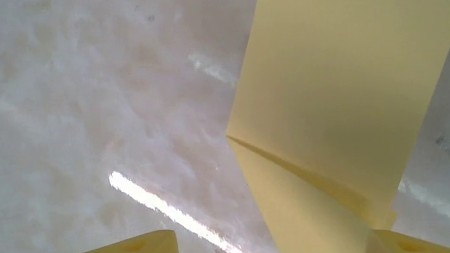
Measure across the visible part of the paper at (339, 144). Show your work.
Physical size ≈ 10.0 cm
Opposite edges: (230, 119), (407, 160)
Apparent size = √((407 - 230)² + (160 - 119)²) = 182 px
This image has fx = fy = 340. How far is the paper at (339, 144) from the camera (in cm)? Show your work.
Depth = focal length × physical size / apparent size = 340 × 10.0 / 182 = 18.7 cm
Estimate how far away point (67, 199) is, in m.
0.197
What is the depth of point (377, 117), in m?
0.182
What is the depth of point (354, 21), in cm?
18.5
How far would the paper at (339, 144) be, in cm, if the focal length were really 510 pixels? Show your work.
Depth = focal length × physical size / apparent size = 510 × 10.0 / 182 = 28.0 cm
